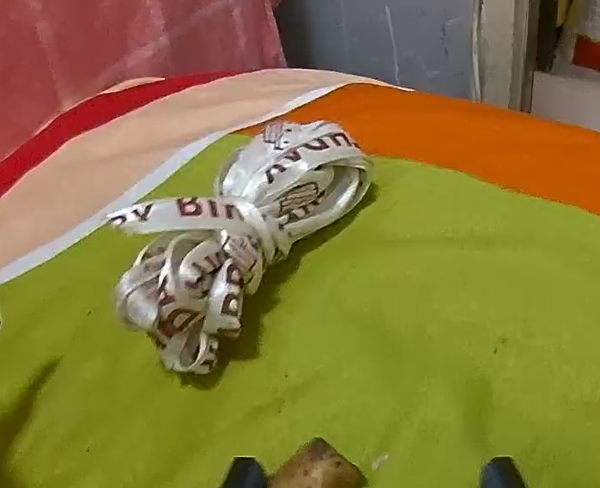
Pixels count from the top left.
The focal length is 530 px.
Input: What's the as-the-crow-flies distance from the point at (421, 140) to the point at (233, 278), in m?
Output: The distance is about 0.098 m.
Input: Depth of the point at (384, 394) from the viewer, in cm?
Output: 12.6 cm or so.
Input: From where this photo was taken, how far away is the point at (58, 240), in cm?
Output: I'd say 20.1 cm.
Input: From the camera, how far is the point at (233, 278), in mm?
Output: I'd say 141 mm.
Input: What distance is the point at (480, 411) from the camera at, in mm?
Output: That's 116 mm.
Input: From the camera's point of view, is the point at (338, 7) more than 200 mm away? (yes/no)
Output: yes
